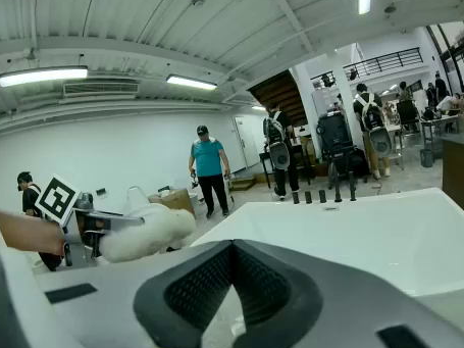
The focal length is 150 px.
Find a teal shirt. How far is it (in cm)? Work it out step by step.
Position in the image: (205, 152)
Endpoints: (207, 141), (207, 176)
Size in the image = 176 - 141 = 35 px
Real size: about 56.0 cm
Distance from the camera = focal length * real size / size in the image = 150 * 56.0 / 35 = 240.0 cm
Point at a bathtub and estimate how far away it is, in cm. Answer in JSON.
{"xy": [341, 234], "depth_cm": 83.1}
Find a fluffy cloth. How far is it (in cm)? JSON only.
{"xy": [166, 227], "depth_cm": 25.8}
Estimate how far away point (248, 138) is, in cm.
567.8
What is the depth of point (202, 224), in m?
2.52
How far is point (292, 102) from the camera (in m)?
4.18
